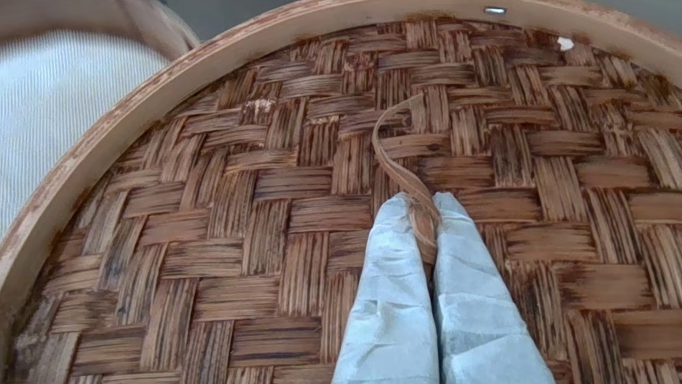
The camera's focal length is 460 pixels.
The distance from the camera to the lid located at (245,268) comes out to 14.5 cm.
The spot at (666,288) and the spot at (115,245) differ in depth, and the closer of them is the spot at (666,288).
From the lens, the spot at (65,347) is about 14.1 cm away.
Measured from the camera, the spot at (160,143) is 18.0 cm away.
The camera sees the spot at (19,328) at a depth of 14.8 cm.
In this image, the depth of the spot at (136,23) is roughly 37.0 cm.
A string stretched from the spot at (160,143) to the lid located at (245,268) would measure 6.6 cm.
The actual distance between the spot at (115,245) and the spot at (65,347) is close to 3.4 cm.
